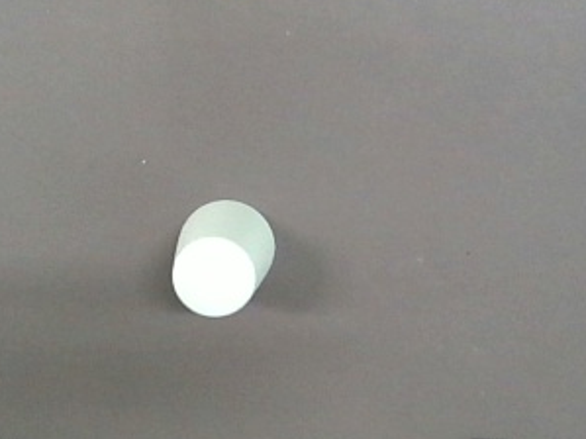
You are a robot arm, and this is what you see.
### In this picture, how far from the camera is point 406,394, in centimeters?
Close to 61.8 centimeters.

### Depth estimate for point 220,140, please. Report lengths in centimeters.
Approximately 57.7 centimeters.

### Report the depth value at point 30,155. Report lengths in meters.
Around 0.583 meters.

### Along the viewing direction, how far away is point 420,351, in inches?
24.0 inches.

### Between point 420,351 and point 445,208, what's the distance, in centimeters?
That's roughly 11.8 centimeters.

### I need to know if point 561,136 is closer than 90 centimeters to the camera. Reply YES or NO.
YES

